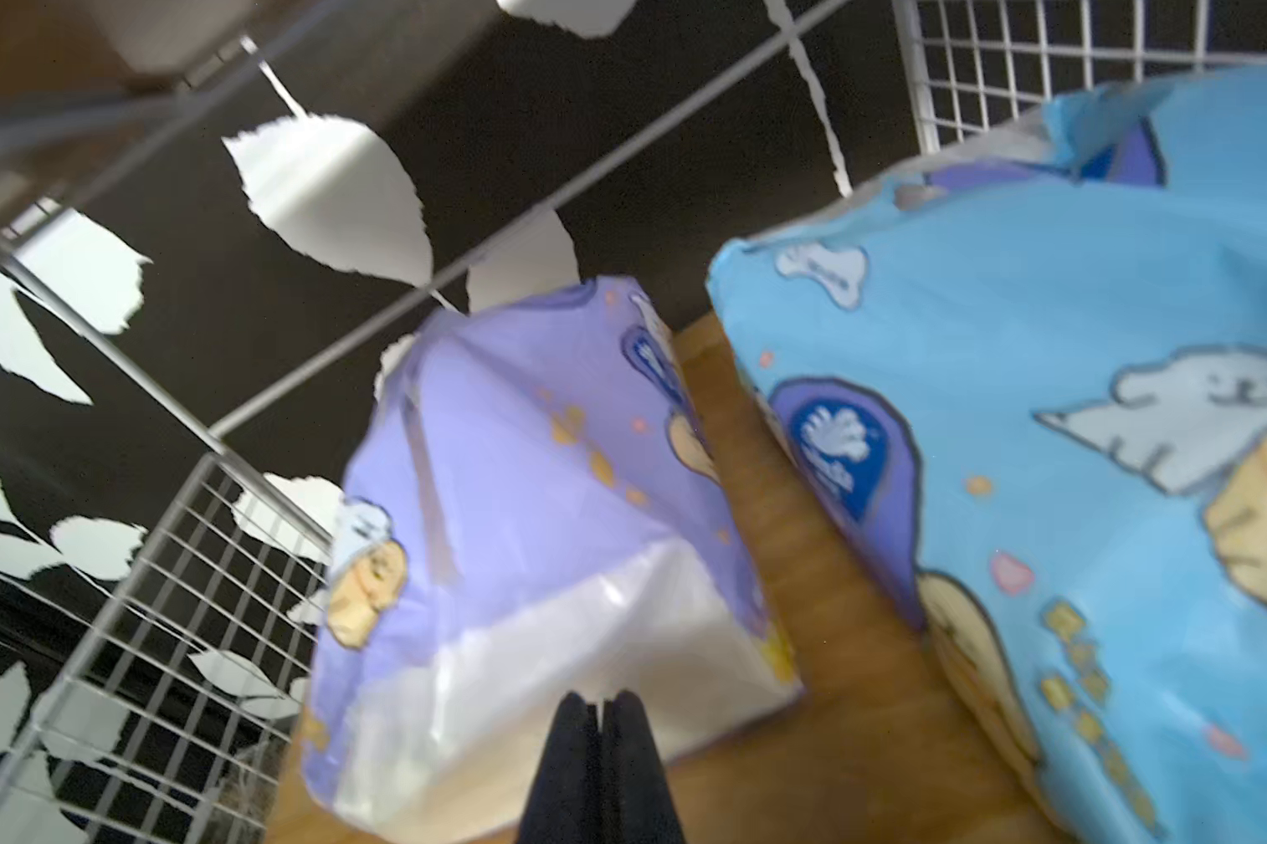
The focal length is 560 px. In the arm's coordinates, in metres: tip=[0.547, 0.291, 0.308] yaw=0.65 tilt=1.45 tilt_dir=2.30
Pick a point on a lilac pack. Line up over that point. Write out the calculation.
Lilac pack: at (541, 564)
Spot straight below the gripper: (689, 805)
Error right in the picture ≈ -0.001 m
Error up in the picture ≈ 0.017 m
Picture right, in the arm's axes = (cos(yaw), sin(yaw)) = (cos(0.65), sin(0.65)) = (0.796, 0.605)
Picture up, in the arm's axes = (-sin(yaw), cos(yaw)) = (-0.605, 0.796)
Move = error right × picture right + error up × picture up = -0.001 × (0.796, 0.605) + 0.017 × (-0.605, 0.796) = (-0.011, 0.013) m
Target = tip + move = (0.547, 0.291) + (-0.011, 0.013) = (0.536, 0.304) m
Distance to move = √((-0.011)² + 0.013²) = 0.017 m
Already lined up (within 0.02 m)? 0.017 < 0.02, so yes
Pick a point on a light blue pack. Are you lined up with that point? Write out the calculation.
Light blue pack: at (1070, 372)
Spot straight below the gripper: (689, 805)
Error right in the picture ≈ 0.085 m
Error up in the picture ≈ 0.019 m
Picture right, in the arm's axes = (cos(yaw), sin(yaw)) = (cos(0.65), sin(0.65)) = (0.796, 0.605)
Picture up, in the arm's axes = (-sin(yaw), cos(yaw)) = (-0.605, 0.796)
Move = error right × picture right + error up × picture up = 0.085 × (0.796, 0.605) + 0.019 × (-0.605, 0.796) = (0.056, 0.067) m
Target = tip + move = (0.547, 0.291) + (0.056, 0.067) = (0.603, 0.358) m
Distance to move = √(0.056² + 0.067²) = 0.087 m
Lined up (within 0.02 m)? 0.087 ≥ 0.02, so no
